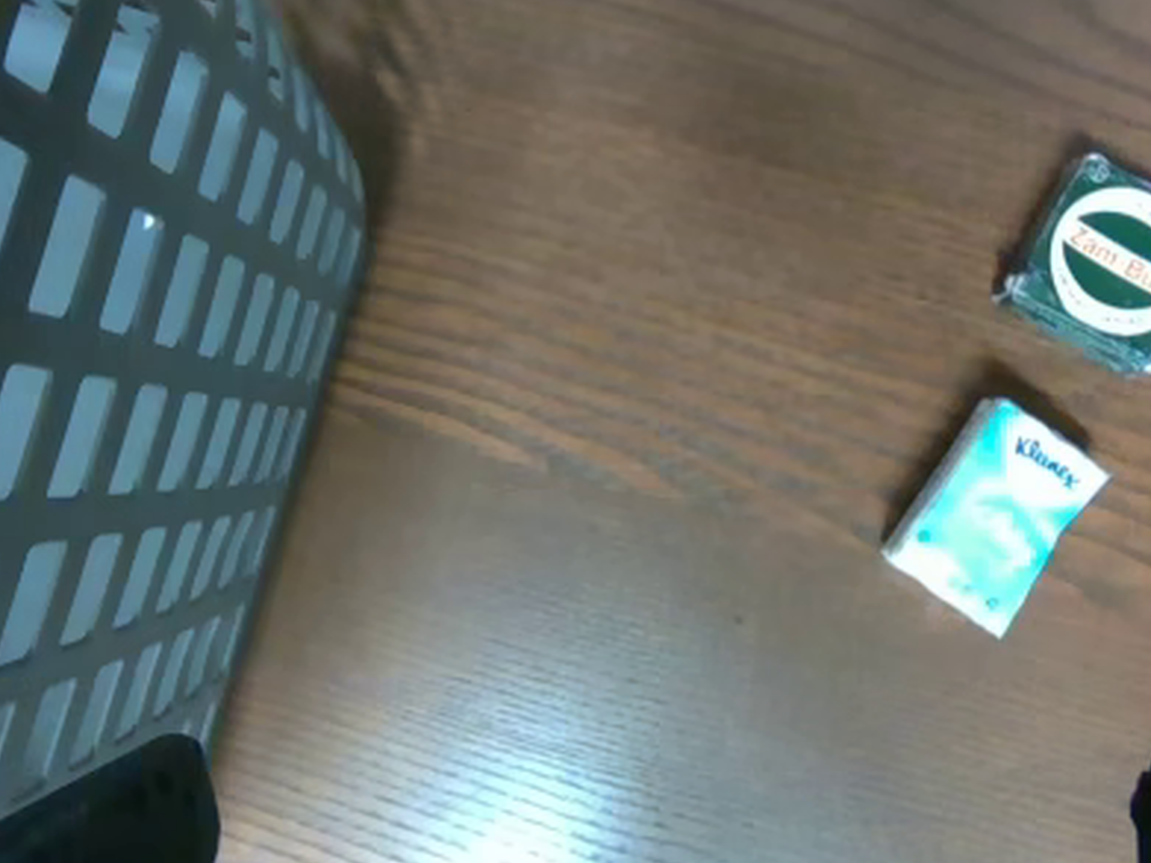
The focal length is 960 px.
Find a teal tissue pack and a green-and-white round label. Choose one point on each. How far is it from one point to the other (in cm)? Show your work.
Teal tissue pack: at (1017, 484), depth ≈ 34.8 cm
Green-and-white round label: at (1125, 245), depth ≈ 35.7 cm
Gap across the image ≈ 10.0 cm
Depth gap = 35.7 - 34.8 = 0.9 cm
Straight-line distance = sqrt(gap across the image^2 + depth gap^2) = sqrt(10.0^2 + 0.9^2) = 10.0 cm
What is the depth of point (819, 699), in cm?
37.8
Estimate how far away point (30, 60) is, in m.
0.16
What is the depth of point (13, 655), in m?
0.20
